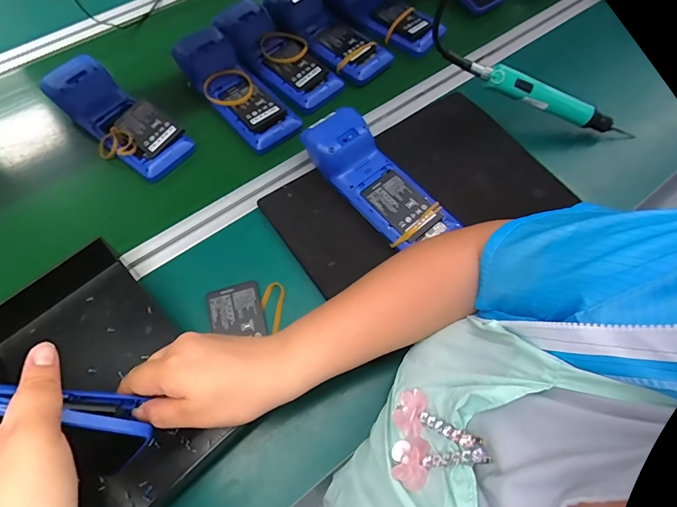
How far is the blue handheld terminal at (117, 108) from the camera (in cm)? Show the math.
Edge pixels: (54, 68), (178, 165)
Physical span parallel to the image plane ≈ 21.5 cm
Span in the image = sqrt((178 - 54)^2 + (165 - 68)^2) = 157 px
Focal length ≈ 400 px
Distance from the camera = focal length * physical span / span in the image = 400 * 21.5 / 157 = 54.8 cm
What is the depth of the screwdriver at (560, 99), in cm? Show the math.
Edge pixels: (471, 67), (634, 136)
Physical span parallel to the image plane ≈ 24.2 cm
Span in the image = sqrt((634 - 471)^2 + (136 - 67)^2) = 177 px
Distance from the camera = focal length * physical span / span in the image = 400 * 24.2 / 177 = 54.7 cm
